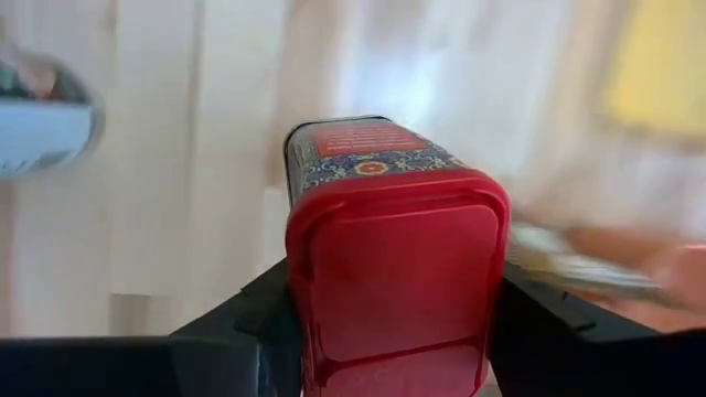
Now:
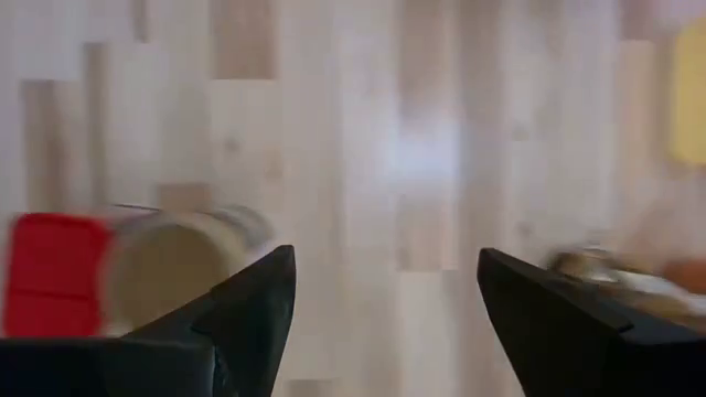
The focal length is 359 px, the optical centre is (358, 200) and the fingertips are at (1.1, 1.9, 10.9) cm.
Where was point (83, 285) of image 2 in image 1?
out of view
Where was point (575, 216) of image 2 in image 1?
[486, 155]
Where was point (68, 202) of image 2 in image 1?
out of view
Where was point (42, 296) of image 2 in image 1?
out of view
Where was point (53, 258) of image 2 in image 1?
out of view
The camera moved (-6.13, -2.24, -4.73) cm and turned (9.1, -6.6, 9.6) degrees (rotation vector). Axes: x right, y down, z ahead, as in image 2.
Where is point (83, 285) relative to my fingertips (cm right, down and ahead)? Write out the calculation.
In image 1: out of view, so can't triangulate
Depth ≈ 18.2 cm
Right of the camera ≈ -14.2 cm
Down from the camera ≈ 4.4 cm
Offset = (right, down, depth) - fingertips = (-14.2, 4.4, 18.2) - (1.1, 1.9, 10.9) = (-15.3, 2.5, 7.3) cm
If I closed now, would that point be between the fingertips? no
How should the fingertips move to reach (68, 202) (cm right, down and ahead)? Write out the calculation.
In image 1: out of view, so can't triangulate
Depth ≈ 25.9 cm
Right of the camera ≈ -21.2 cm
Down from the camera ≈ 0.1 cm
Offset = (right, down, depth) - fingertips = (-21.2, 0.1, 25.9) - (1.1, 1.9, 10.9) = (-22.3, -1.8, 15.0) cm
If I closed now, would that point be between the fingertips? no
